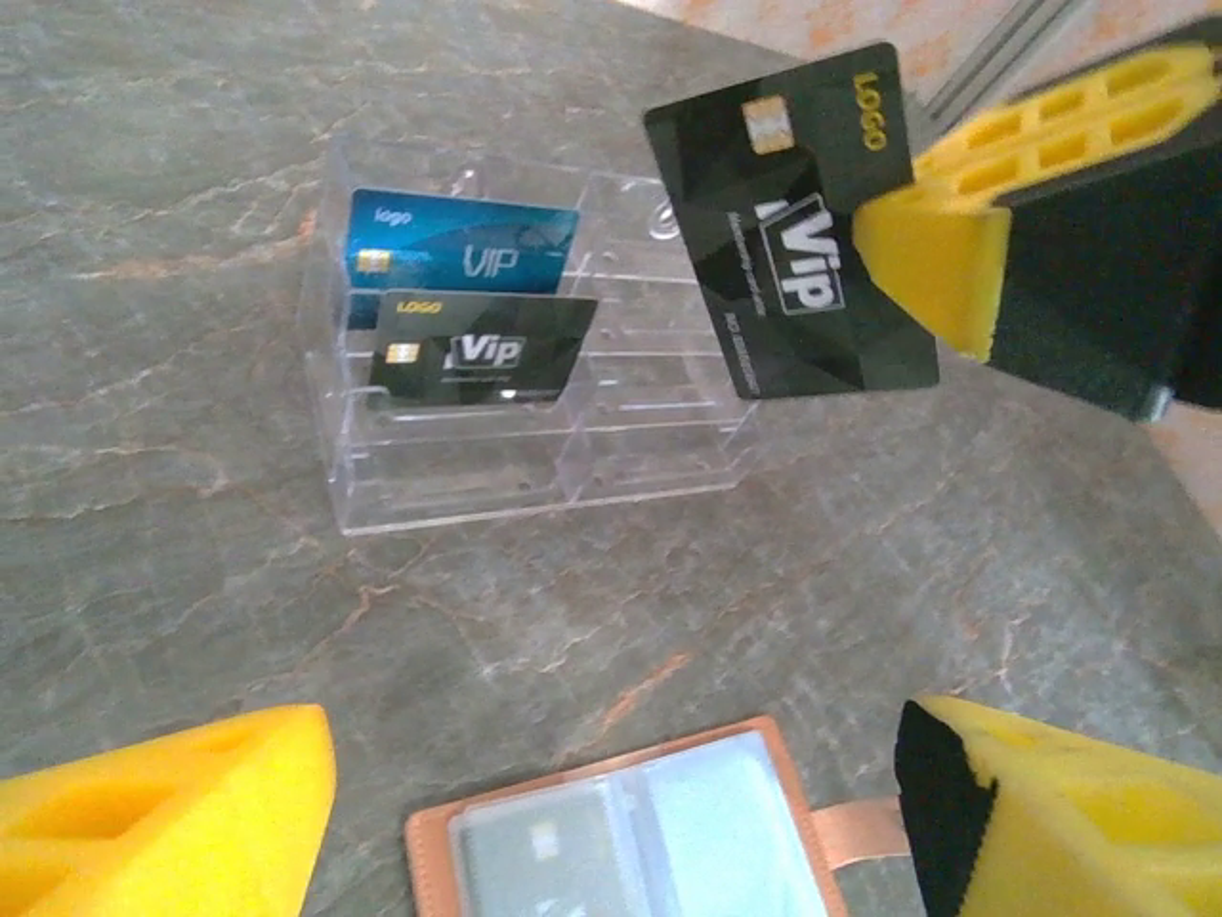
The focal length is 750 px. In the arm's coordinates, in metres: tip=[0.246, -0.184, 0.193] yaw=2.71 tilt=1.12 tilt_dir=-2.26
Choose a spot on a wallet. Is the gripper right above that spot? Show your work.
Wallet: pixel (575, 849)
Spot straight below the gripper: (342, 874)
Gap right in the picture ≈ 0.077 m
Gap up in the picture ≈ 0.011 m
Picture right, in the arm's axes = (cos(yaw), sin(yaw)) = (cos(2.71), sin(2.71)) = (-0.908, 0.418)
Picture up, in the arm's axes = (-sin(yaw), cos(yaw)) = (-0.418, -0.908)
Move = gap right × picture right + gap up × picture up = 0.077 × (-0.908, 0.418) + 0.011 × (-0.418, -0.908) = (-0.075, 0.022) m
Goal = tip + move = (0.246, -0.184) + (-0.075, 0.022) = (0.171, -0.162) m
Length of the move = √((-0.075)² + 0.022²) = 0.078 m
Lined up (within 0.02 m)? 0.078 ≥ 0.02, so no
